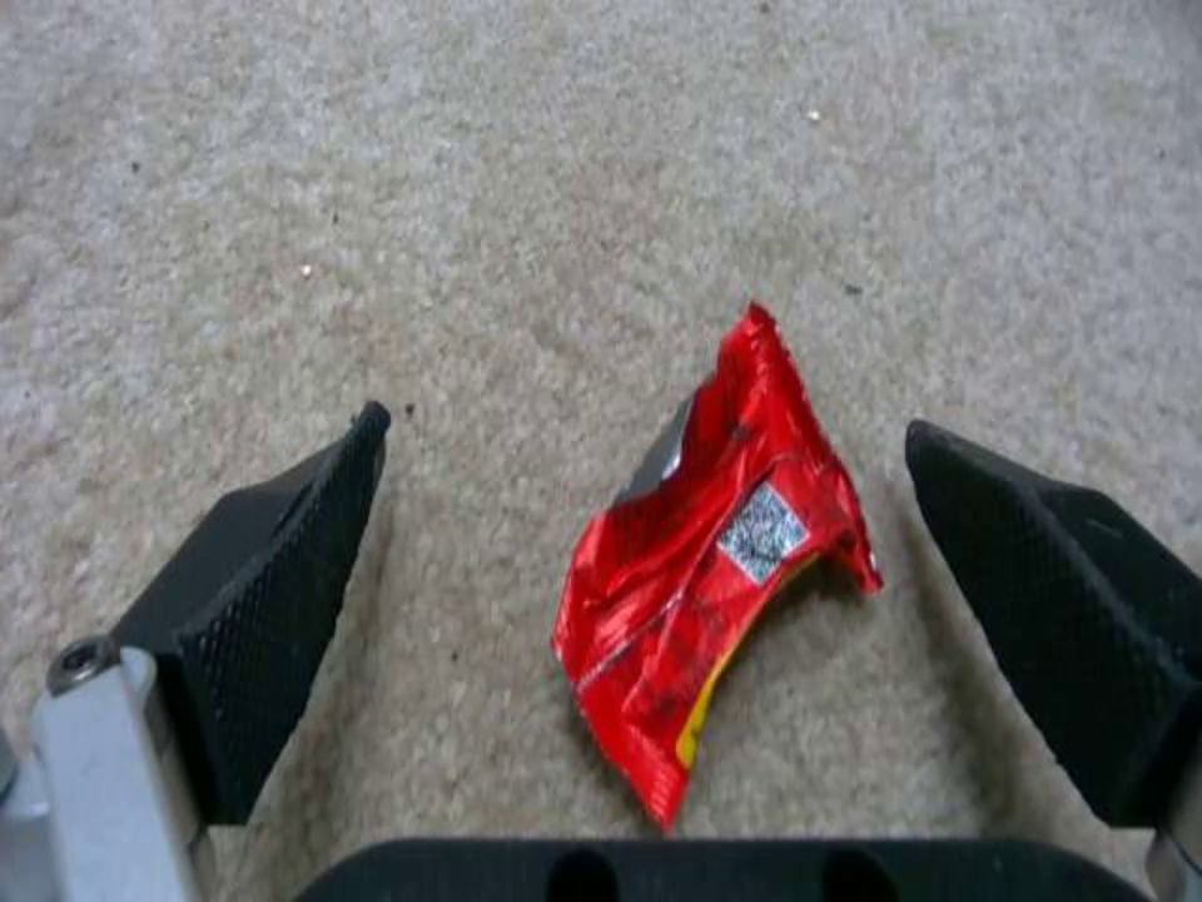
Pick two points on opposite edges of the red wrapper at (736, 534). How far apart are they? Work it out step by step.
True size ≈ 6.5 cm
Endpoints: (581, 712), (824, 435)
Size in the image = √((824 - 581)² + (712 - 435)²) = 368 px
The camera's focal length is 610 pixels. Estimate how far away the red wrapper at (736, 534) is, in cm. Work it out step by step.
Distance from the camera = focal length · true size / size in the image = 610 · 6.5 / 368 = 10.8 cm
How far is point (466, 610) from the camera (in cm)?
12.2
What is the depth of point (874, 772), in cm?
11.0
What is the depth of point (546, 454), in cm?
13.8
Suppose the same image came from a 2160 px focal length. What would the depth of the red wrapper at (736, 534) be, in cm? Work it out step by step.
Distance from the camera = focal length · true size / size in the image = 2160 · 6.5 / 368 = 38.2 cm
